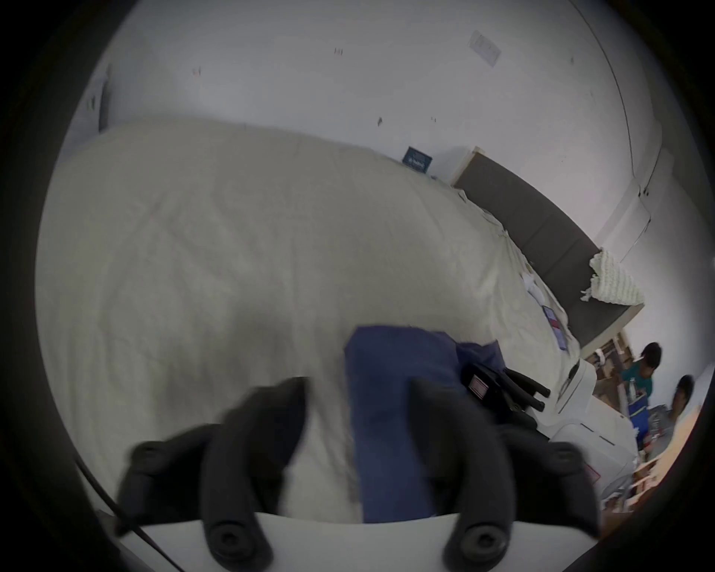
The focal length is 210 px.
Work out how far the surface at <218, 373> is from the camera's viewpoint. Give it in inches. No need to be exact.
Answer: about 5 in
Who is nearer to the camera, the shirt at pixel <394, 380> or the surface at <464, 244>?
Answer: the shirt at pixel <394, 380>
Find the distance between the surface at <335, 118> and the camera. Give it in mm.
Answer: about 821 mm
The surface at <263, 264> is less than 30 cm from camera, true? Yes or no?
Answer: yes
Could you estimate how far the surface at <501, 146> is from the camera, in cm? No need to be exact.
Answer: about 101 cm
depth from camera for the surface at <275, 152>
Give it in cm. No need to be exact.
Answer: about 44 cm
